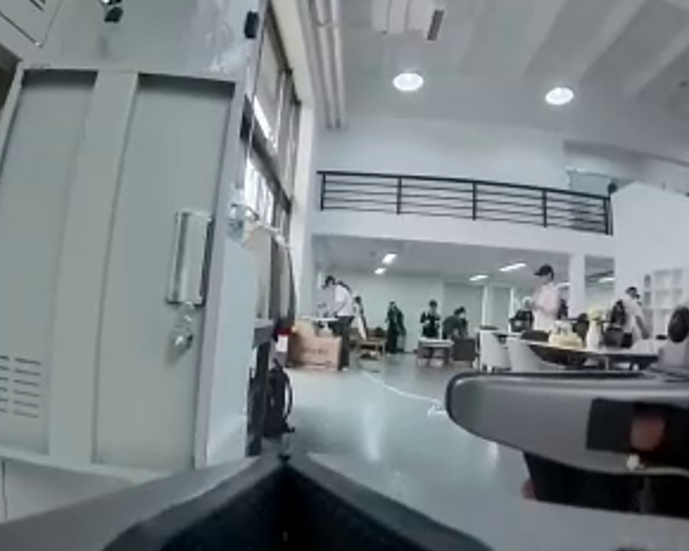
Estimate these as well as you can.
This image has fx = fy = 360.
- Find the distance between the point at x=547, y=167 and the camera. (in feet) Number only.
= 22.2
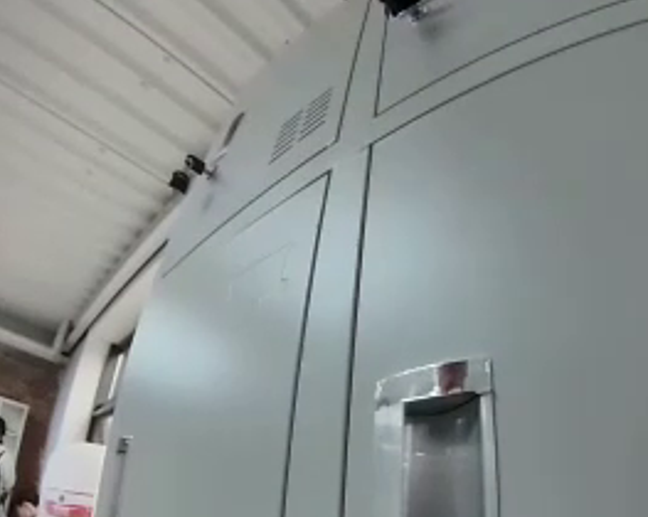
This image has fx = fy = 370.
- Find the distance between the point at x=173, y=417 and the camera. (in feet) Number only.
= 0.8
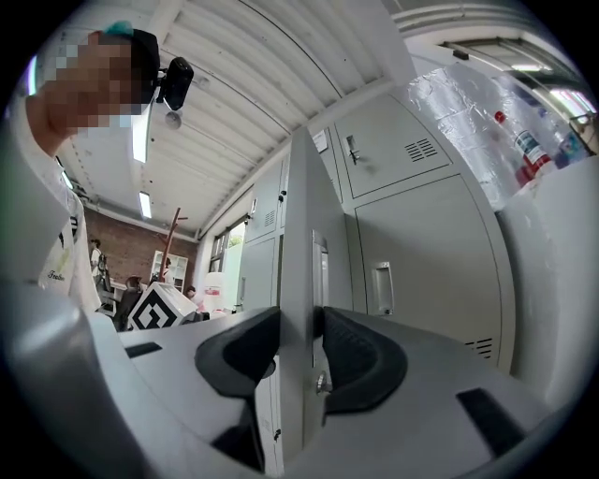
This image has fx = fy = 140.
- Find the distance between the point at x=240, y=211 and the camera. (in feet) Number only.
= 8.6
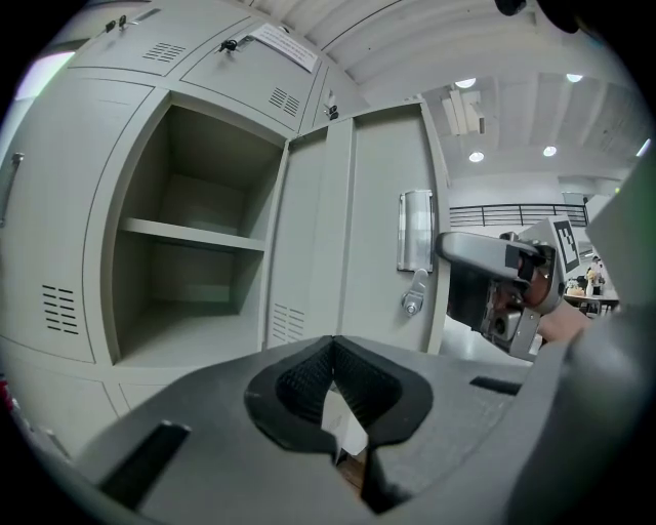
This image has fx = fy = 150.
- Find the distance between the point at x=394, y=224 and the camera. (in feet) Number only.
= 0.6
